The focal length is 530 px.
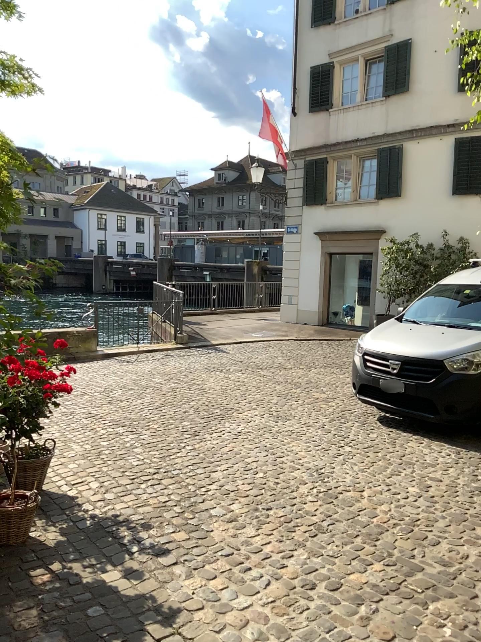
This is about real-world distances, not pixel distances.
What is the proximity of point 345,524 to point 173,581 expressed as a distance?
118 cm

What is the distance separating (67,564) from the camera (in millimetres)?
2867

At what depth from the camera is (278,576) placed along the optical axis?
2713 millimetres

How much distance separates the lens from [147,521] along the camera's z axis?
11.0 feet

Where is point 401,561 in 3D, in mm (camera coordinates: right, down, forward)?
(864, 1315, 2889)

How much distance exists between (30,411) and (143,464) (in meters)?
1.40

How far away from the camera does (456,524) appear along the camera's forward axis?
11.0ft

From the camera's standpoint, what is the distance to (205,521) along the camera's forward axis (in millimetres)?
3338

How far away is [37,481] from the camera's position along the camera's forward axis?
3295 millimetres

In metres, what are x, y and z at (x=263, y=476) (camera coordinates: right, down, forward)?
(0.17, 1.21, 4.11)

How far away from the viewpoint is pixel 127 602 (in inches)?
100

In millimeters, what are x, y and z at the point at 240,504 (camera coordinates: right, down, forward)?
(-7, 1249, 3602)

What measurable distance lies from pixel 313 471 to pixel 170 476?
1.12 meters

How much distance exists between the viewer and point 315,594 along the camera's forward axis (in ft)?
8.42

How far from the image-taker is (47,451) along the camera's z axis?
3357 mm
